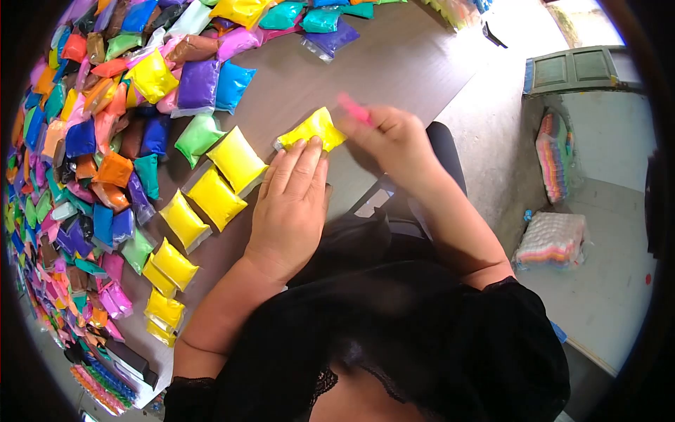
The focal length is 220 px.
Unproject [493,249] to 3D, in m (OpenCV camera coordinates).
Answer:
(0.228, 0.065, 0.244)

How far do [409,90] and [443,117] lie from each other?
0.85 m

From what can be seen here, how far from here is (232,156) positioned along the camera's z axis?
23.0 centimetres

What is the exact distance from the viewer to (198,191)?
0.23m

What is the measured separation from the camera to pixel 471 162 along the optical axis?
104.0cm

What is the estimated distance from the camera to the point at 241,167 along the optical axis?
0.24 meters

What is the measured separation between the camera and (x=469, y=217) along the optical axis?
23.6cm

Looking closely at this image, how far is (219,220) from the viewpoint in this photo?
242 millimetres

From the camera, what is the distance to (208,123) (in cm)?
20.9

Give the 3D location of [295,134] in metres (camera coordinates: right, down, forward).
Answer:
(-0.045, -0.081, 0.239)

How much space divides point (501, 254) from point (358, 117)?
11.23 inches

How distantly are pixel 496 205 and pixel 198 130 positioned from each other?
1577 millimetres

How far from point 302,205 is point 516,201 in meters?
1.79

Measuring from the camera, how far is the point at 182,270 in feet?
0.78

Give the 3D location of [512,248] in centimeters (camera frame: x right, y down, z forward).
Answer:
(145.0, 36.1, 129.0)

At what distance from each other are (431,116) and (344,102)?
14.9 cm

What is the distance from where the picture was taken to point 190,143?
0.20m
